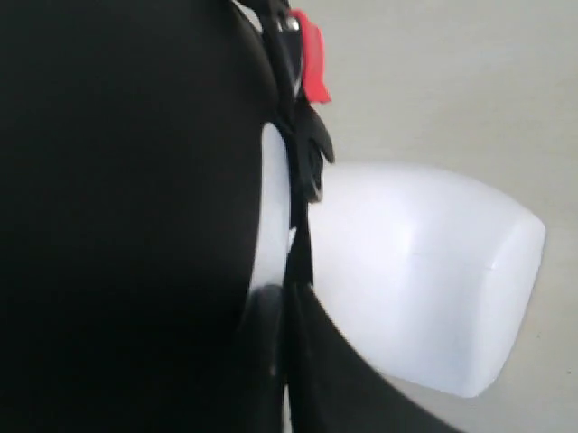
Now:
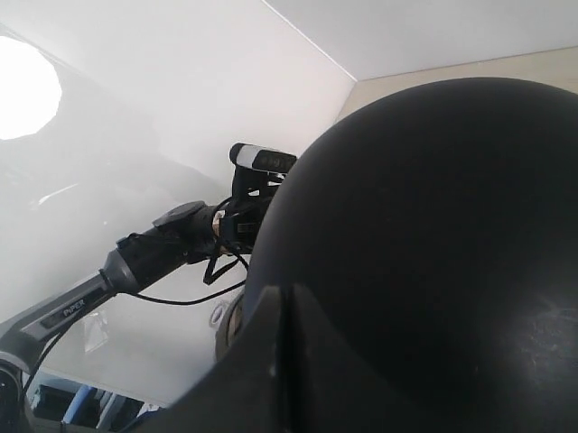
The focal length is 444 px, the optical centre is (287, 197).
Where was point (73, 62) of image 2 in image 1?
out of view
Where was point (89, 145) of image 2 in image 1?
out of view
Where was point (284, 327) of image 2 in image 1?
on the gripper
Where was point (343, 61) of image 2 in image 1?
out of view
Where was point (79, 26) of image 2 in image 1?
out of view
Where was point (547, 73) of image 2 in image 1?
out of view
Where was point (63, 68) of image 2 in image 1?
out of view
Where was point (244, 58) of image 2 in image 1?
out of view
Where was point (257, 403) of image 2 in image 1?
on the gripper
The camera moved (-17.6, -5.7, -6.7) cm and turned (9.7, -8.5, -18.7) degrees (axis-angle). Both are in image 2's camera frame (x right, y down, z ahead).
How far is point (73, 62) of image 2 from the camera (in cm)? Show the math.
Match in image 1: out of view, so can't triangulate
Depth ≈ 71.4 cm
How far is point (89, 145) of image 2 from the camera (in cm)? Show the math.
Match in image 1: out of view, so can't triangulate
Depth ≈ 73.6 cm
